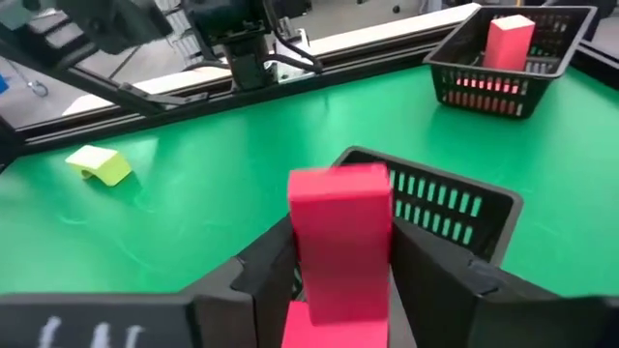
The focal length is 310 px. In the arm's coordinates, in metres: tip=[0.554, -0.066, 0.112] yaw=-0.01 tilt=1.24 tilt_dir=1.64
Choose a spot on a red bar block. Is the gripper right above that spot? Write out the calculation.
Red bar block: at (340, 227)
Spot straight below the gripper: (341, 228)
Gap right in the picture ≈ 0.001 m
Gap up in the picture ≈ -0.011 m
Picture right, in the arm's axes = (cos(yaw), sin(yaw)) = (cos(-0.01), sin(-0.01)) = (1.000, -0.010)
Picture up, in the arm's axes = (-sin(yaw), cos(yaw)) = (0.010, 1.000)
Move = gap right × picture right + gap up × picture up = 0.001 × (1.000, -0.010) + (-0.011) × (0.010, 1.000) = (0.001, -0.011) m
Target = tip + move = (0.554, -0.066) + (0.001, -0.011) = (0.555, -0.077) m
Distance to move = √(0.001² + (-0.011)²) = 0.011 m
Lined up (within 0.02 m)? 0.011 < 0.02, so yes
